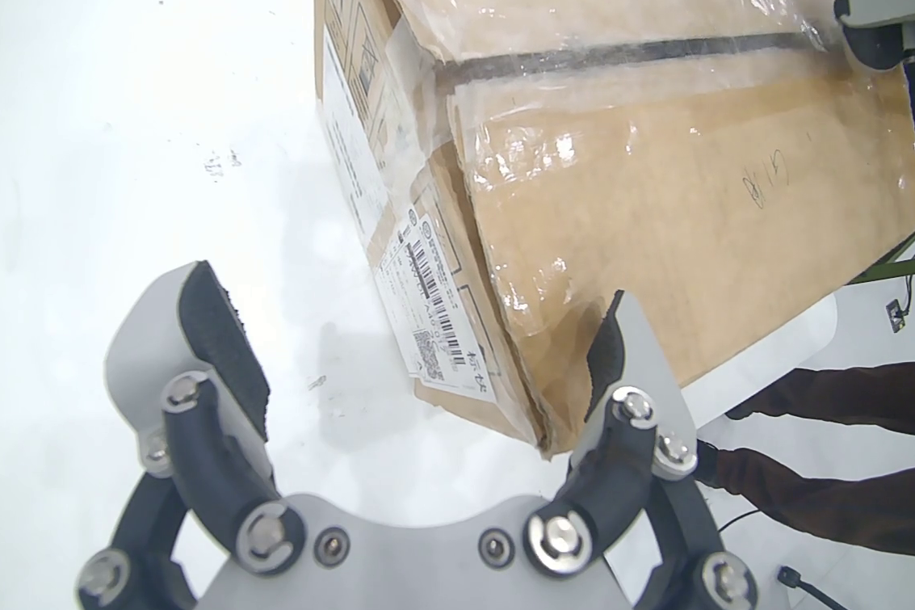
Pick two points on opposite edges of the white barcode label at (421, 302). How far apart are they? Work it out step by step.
Real size ≈ 8.4 cm
Edge pixels: (394, 231), (457, 393)
Size in the image = √((457 - 394)² + (393 - 231)²) = 174 px
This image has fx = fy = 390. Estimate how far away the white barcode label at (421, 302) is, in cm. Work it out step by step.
Distance from the camera = focal length × real size / size in the image = 390 × 8.4 / 174 = 18.8 cm
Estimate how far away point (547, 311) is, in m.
0.13
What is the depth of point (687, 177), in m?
0.15
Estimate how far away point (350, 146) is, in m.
0.23
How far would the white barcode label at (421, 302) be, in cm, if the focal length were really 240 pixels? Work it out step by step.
Distance from the camera = focal length × real size / size in the image = 240 × 8.4 / 174 = 11.6 cm
